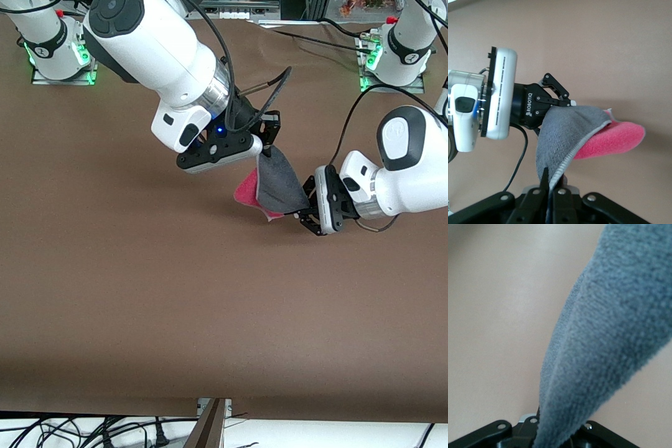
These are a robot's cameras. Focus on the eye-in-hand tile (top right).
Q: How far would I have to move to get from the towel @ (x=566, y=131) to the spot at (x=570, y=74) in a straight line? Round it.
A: Straight line: 44 centimeters.
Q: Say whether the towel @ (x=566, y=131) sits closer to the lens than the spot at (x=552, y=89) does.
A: Yes.
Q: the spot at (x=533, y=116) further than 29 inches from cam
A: No.
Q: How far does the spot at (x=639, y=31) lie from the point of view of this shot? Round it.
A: Depth: 48 centimeters.
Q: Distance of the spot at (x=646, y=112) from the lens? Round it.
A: 49 centimeters or so.
